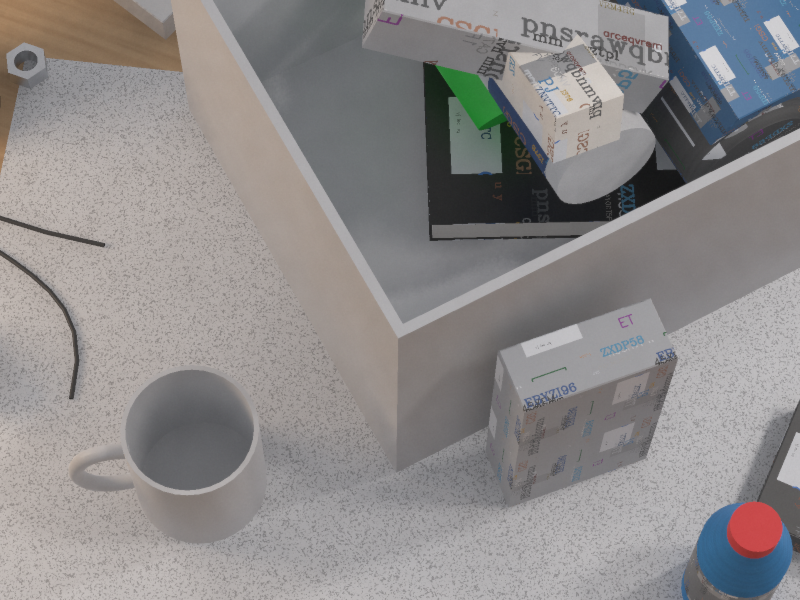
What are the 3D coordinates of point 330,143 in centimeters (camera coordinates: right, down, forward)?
(-4.7, -10.7, 148.0)

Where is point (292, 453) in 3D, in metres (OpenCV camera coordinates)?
(-0.069, 0.098, 1.392)

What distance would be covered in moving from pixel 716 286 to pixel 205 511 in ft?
1.17

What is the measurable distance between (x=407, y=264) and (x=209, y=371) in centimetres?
18.9

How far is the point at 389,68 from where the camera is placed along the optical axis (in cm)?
150.4

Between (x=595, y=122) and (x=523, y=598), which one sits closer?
(x=595, y=122)

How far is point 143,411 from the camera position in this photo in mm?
1332

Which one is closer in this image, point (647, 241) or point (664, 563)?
point (647, 241)

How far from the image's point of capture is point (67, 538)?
53.85 inches

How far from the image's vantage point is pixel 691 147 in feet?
4.40

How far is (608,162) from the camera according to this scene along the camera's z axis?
4.365 feet

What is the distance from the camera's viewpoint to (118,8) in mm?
1526

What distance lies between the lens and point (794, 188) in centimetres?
130.5

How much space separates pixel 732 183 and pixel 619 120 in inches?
3.01

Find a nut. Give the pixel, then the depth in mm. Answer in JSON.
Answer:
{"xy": [23, 56], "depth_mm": 1502}

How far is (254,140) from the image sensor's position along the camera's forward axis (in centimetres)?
131.7

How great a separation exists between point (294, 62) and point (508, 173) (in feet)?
0.57

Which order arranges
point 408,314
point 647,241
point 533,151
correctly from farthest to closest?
point 408,314 → point 533,151 → point 647,241
